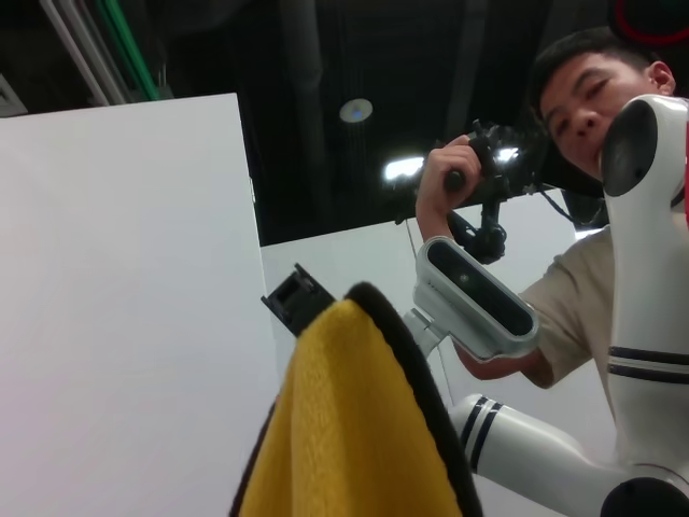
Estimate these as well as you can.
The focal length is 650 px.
Input: Would you say the spot at <172, 455> or the spot at <261, 77> is farther from the camera?
Output: the spot at <261, 77>
Input: What distance separates the spot at <101, 140> from the camera (cm)?
Output: 99.1cm
Input: The spot at <453, 39> from the spot at <172, 455>, distance (cm)?
Output: 335.0cm
Input: Which is closer to the camera if you compare the spot at <120, 87> and the spot at <453, 39>?
Output: the spot at <120, 87>
Input: What distance is the spot at <152, 204> from the camera at (cm)?
Output: 94.5cm
